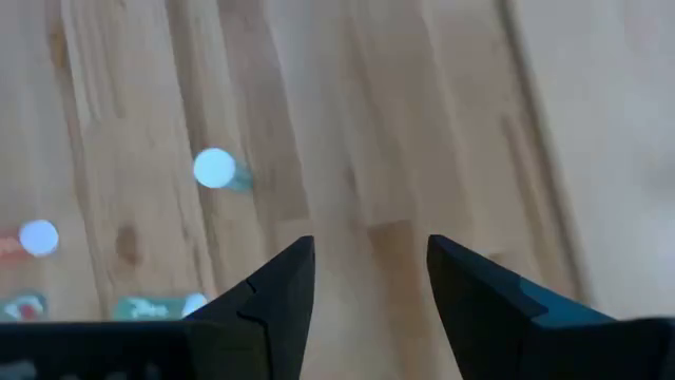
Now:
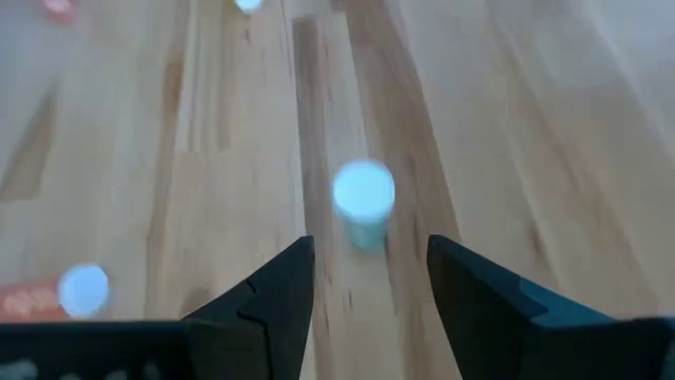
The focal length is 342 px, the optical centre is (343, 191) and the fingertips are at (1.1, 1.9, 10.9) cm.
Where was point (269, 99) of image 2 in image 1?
[152, 69]
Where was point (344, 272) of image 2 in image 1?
[225, 208]
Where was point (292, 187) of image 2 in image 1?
[181, 145]
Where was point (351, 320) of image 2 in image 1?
[233, 237]
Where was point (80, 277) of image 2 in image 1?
[34, 229]
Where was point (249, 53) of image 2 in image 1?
[126, 19]
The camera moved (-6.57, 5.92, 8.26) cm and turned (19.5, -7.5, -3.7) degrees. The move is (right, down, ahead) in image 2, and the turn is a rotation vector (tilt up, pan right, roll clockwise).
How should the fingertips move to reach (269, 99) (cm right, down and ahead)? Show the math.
Match in image 1: (152, 69)
Lens distortion: small
Without the rotation = (152, 69) rotated by (-19.5, 7.5, 3.7) degrees = (220, 184)
Shift in y = 184 - 99 = 85 px
Pixels from centre = 184 - 191 = -7 px
Depth = (focal length · move down - pixels from centre · move ahead) / shift = (342 · 5.92 - (-7) · 8.26) / 85 = (2024.64 - (-57.82)) / 85 = 2082.46 / 85 = 24.5 cm
Right of the camera = (x - centre x) · depth / focal length = (269 - 343) · 24.5 / 342 = -5.3 cm
Down from the camera = (y - centre y) · depth / focal length = (99 - 191) · 24.5 / 342 = -6.6 cm
From the fingertips = (right, down, depth) - fingertips = (-5.3, -6.6, 24.5) - (1.1, 1.9, 10.9) = (-6.4, -8.5, 13.6) cm
Between the fingers? no
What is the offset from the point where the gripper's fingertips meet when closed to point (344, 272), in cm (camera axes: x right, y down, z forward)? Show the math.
Match in image 1: (225, 208)
Lens distortion: small
Without the rotation = (225, 208) rotated by (-19.5, 7.5, 3.7) degrees = (262, 322)
Shift in x = 262 - 344 = -82 px
Pixels from centre = 262 - 343 = -81 px
Depth = (focal length · move right - pixels from centre · move ahead) / shift = (342 · (-6.57) - (-81) · 8.26) / (-82) = (-2246.94 - (-669.06)) / (-82) = -1577.88 / (-82) = 19.2 cm
Right of the camera = (x - centre x) · depth / focal length = (344 - 343) · 19.2 / 342 = 0.1 cm
Down from the camera = (y - centre y) · depth / focal length = (272 - 191) · 19.2 / 342 = 4.5 cm
From the fingertips = (right, down, depth) - fingertips = (0.1, 4.5, 19.2) - (1.1, 1.9, 10.9) = (-1.0, 2.6, 8.3) cm
Between the fingers? no
